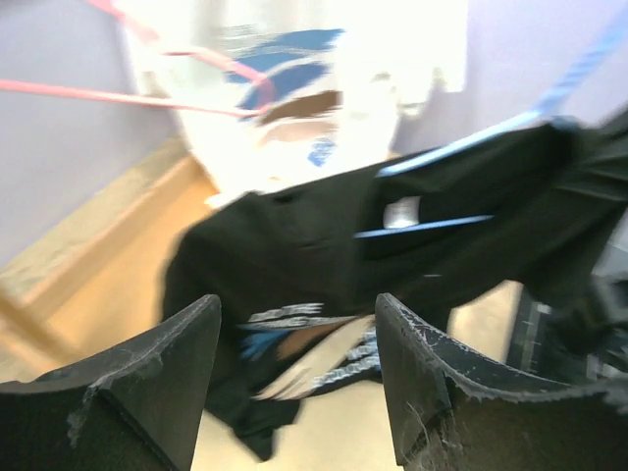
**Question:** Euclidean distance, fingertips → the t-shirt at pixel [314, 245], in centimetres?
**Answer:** 6.4

